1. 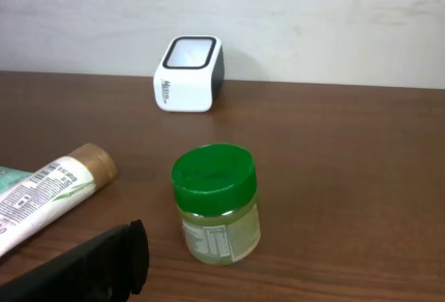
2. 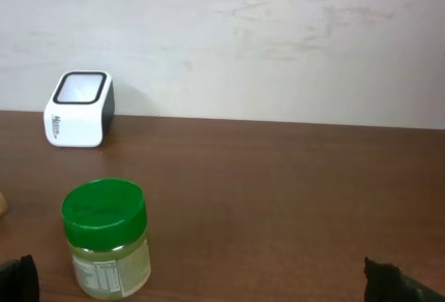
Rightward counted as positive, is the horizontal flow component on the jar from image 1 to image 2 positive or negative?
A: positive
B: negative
B
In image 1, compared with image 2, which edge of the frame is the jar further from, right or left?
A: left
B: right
A
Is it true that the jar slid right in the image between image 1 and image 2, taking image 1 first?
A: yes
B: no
B
